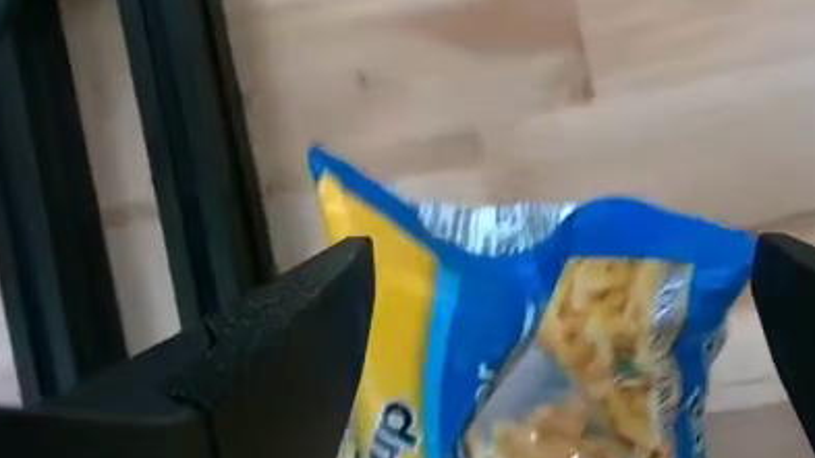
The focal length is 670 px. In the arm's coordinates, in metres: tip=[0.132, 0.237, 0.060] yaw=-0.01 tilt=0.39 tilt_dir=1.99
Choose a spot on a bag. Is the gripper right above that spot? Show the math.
Bag: at (550, 303)
Going straight down, the gripper lands at: (573, 247)
Error right in the picture ≈ -0.004 m
Error up in the picture ≈ -0.010 m
Picture right, in the arm's axes = (cos(yaw), sin(yaw)) = (cos(-0.01), sin(-0.01)) = (1.000, -0.010)
Picture up, in the arm's axes = (-sin(yaw), cos(yaw)) = (0.010, 1.000)
Move = error right · picture right + error up · picture up = -0.004 · (1.000, -0.010) + (-0.010) · (0.010, 1.000) = (-0.004, -0.010) m
Goal = tip + move = (0.132, 0.237) + (-0.004, -0.010) = (0.128, 0.227) m
Length of the move = √((-0.004)² + (-0.010)²) = 0.011 m
Lined up (within 0.02 m)? 0.011 < 0.02, so yes
